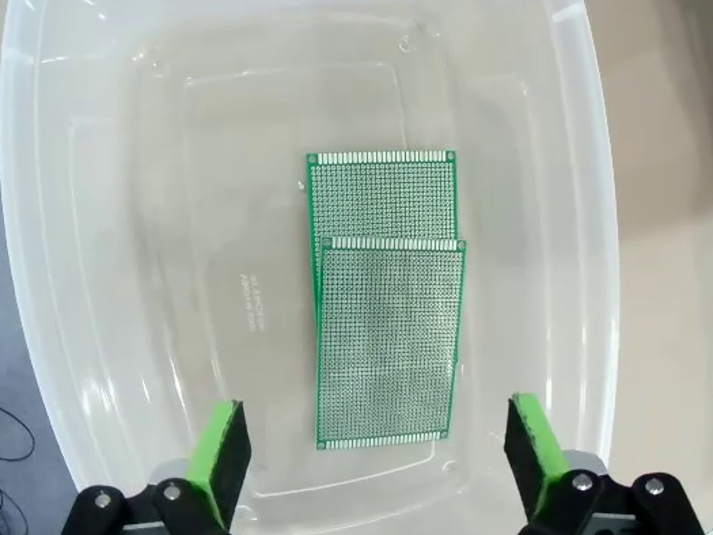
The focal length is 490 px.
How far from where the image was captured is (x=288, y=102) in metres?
0.233

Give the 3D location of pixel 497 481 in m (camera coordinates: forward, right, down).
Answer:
(0.299, 0.094, 0.145)

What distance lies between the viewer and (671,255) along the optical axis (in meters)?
0.303

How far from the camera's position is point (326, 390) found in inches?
10.22

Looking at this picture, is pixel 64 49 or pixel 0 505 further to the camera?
pixel 0 505

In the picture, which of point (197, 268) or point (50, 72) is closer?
point (50, 72)

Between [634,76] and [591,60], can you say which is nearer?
[591,60]

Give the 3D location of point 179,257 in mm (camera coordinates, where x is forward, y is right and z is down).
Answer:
(235, -89, -5)

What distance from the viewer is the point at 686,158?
0.295 m

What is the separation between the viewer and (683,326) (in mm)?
317

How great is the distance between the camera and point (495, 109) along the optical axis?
0.227m

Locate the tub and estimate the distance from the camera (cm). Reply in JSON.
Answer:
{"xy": [580, 197], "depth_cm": 17.3}

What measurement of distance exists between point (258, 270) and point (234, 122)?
0.075 meters

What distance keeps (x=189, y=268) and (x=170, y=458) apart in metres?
0.107

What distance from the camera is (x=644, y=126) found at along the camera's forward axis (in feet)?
0.925

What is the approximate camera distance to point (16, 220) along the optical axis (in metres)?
0.124

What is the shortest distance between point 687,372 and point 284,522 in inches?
12.76

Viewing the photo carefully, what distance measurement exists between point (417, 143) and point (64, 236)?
0.176m
